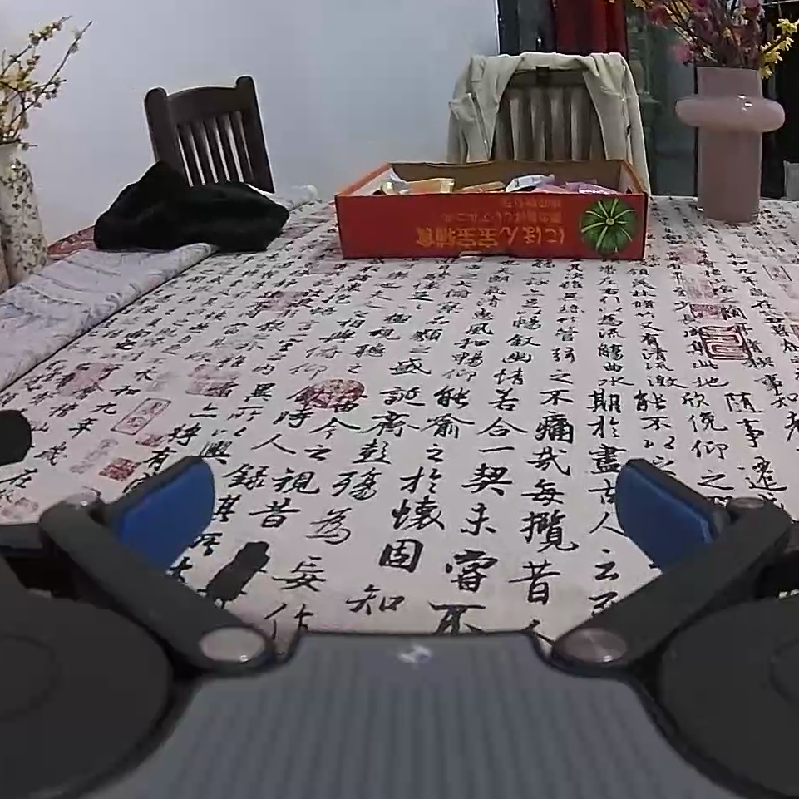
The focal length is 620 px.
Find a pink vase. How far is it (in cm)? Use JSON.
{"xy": [731, 110], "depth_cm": 66.7}
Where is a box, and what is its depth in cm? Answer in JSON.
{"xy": [490, 223], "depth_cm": 62.0}
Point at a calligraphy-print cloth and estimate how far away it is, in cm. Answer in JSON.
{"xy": [416, 436], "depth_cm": 34.7}
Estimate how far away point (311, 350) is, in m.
0.463
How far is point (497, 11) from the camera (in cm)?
200.4
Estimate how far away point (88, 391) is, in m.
0.420
